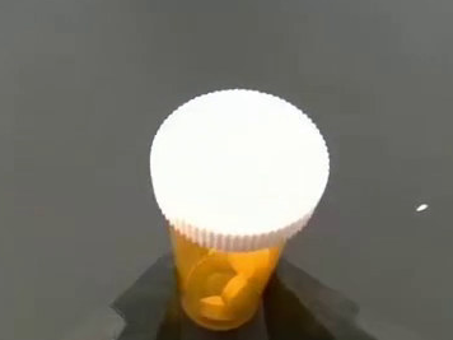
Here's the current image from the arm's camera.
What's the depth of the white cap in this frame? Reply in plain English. From where the picture was taken, the white cap is about 65 mm away.
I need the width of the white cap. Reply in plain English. The white cap is roughly 28 mm across.
